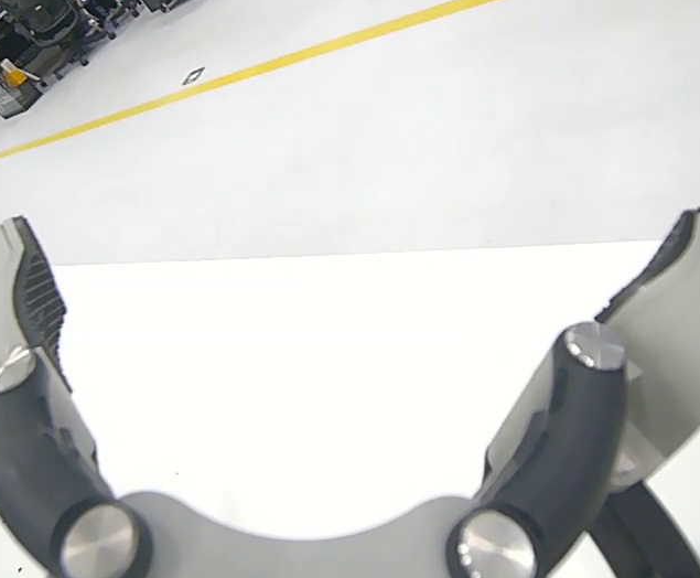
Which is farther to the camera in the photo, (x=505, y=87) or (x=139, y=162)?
(x=139, y=162)

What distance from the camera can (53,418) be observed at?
0.077m

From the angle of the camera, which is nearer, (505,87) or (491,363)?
(491,363)

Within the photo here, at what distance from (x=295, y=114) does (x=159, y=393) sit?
5.131ft

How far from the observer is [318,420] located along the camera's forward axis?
350 mm

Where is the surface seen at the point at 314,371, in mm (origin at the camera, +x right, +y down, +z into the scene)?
(-25, 53, 370)

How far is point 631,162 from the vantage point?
1047mm

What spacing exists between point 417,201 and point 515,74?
0.471m

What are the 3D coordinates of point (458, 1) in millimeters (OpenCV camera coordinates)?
(384, -1013, 1722)

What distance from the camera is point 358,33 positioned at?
6.354 ft

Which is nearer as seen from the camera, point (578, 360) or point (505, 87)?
point (578, 360)

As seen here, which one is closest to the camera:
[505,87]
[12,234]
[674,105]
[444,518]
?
[444,518]

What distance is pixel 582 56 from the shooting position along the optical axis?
4.189 feet

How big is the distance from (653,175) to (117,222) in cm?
176.8

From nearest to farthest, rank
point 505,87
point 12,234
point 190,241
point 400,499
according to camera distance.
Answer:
point 12,234 → point 400,499 → point 505,87 → point 190,241

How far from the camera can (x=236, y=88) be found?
7.183 ft

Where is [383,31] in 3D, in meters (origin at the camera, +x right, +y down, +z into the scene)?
(0.123, -0.974, 1.864)

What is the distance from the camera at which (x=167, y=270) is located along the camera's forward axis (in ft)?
1.700

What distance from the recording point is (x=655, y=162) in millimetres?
1018

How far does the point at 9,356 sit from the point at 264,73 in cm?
230.3

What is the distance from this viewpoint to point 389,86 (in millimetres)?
1634

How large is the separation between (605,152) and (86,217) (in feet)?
6.328

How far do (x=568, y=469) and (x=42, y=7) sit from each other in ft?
12.127
